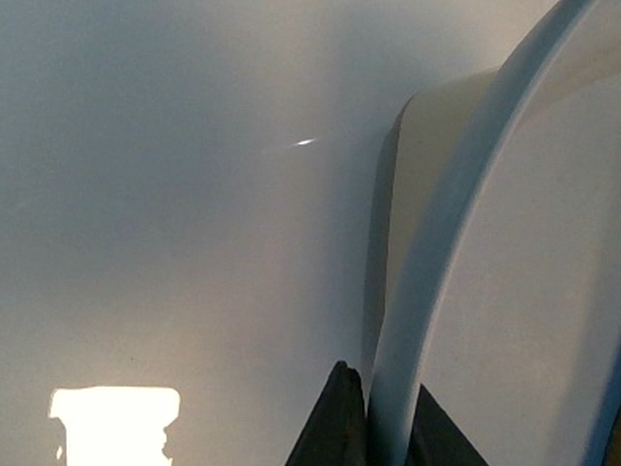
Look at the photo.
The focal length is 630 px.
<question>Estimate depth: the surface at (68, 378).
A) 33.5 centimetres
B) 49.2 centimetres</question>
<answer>A</answer>
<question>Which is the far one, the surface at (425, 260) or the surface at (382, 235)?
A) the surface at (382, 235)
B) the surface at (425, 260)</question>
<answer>A</answer>
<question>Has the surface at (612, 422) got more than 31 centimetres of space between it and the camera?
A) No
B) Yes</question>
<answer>A</answer>
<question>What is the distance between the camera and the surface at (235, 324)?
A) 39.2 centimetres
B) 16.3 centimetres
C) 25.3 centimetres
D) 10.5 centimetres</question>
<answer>A</answer>
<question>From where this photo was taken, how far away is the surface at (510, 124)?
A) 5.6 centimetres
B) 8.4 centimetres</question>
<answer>B</answer>
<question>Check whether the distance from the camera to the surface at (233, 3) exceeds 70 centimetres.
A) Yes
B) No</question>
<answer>B</answer>
